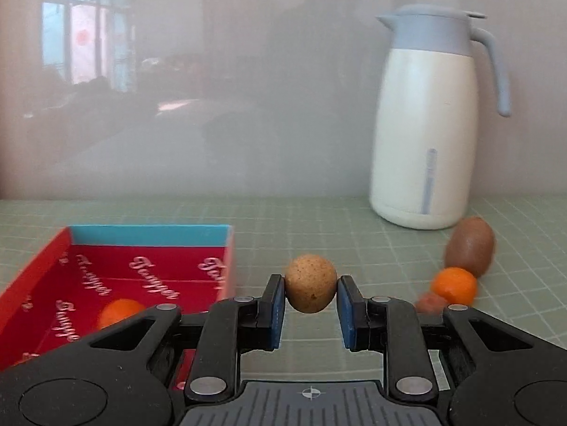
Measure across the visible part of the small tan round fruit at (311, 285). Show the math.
Real size ≈ 2.4 cm
Opposite edges: (311, 254), (311, 313)
Size in pixels = 313 - 254 = 59 px
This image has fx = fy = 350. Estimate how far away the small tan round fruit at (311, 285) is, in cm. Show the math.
Distance = focal length · real size / size in pixels = 350 · 2.4 / 59 = 14.2 cm
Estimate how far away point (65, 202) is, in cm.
45.9
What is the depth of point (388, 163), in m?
0.401
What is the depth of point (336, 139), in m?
0.493
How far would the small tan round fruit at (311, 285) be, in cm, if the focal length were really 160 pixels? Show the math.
Distance = focal length · real size / size in pixels = 160 · 2.4 / 59 = 6.5 cm
